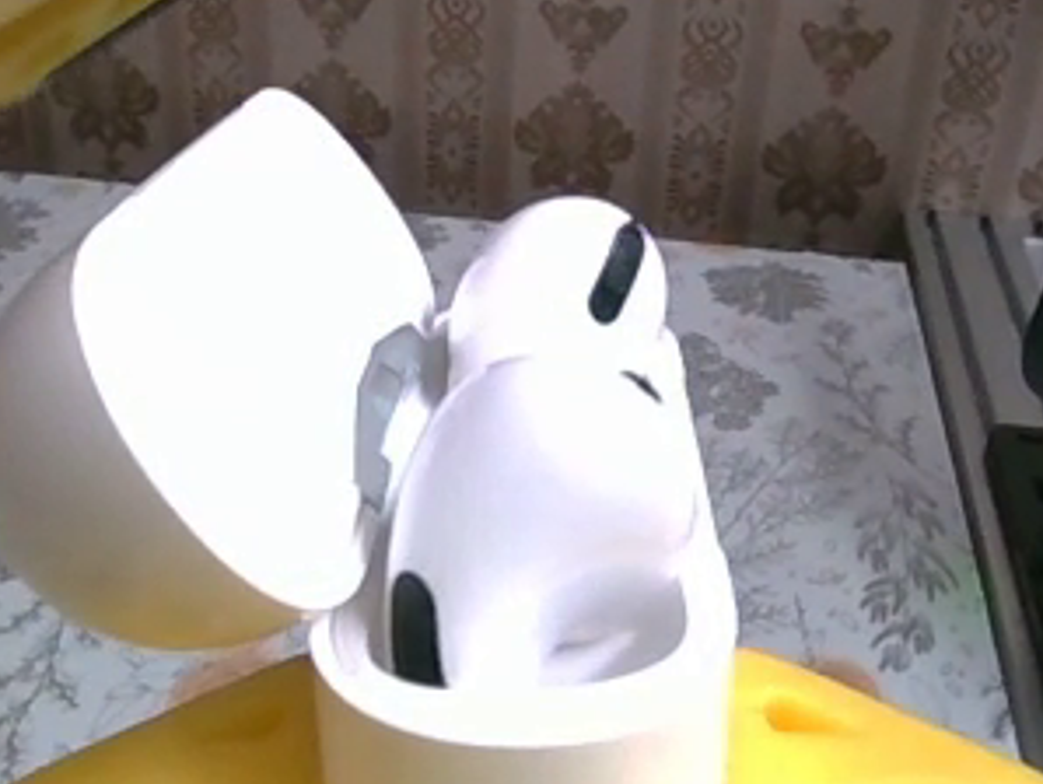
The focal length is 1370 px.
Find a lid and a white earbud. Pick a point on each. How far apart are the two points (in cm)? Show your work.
Lid: pixel (169, 383), depth ≈ 6.3 cm
White earbud: pixel (547, 488), depth ≈ 6.6 cm
Offset in the image plane ≈ 1.8 cm
Depth offset = 6.6 − 6.3 = 0.3 cm
Straight-line distance = √(offset in the image plane² + depth offset²) = √(1.8² + 0.3²) = 1.8 cm
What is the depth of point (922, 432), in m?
0.586
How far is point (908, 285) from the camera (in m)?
0.694
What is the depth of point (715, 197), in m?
0.784
